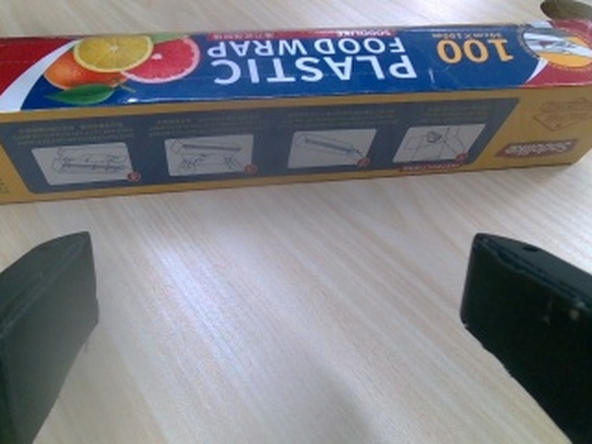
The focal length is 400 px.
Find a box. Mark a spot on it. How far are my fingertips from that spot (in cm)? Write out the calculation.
Where the fingertips would meet: pixel (273, 245), depth ≈ 11.2 cm
Box: pixel (221, 102), depth ≈ 15.2 cm
Forward = object depth − fingertip depth = 15.2 − 11.2 = 4.0 cm
Right of the fingertips ≈ -1.7 cm
Down from the fingertips ≈ -5.1 cm
Straight-line distance = √(forward² + right² + down²) = √(4.0² + (-1.7)² + (-5.1)²) = 6.7 cm
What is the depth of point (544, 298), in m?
0.071
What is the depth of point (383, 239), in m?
0.180
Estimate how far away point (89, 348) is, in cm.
14.7
